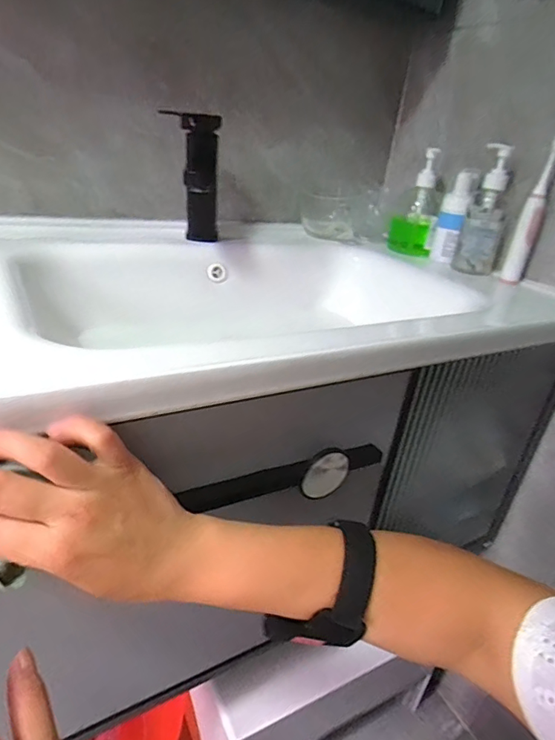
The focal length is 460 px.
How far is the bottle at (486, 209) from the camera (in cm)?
67.8
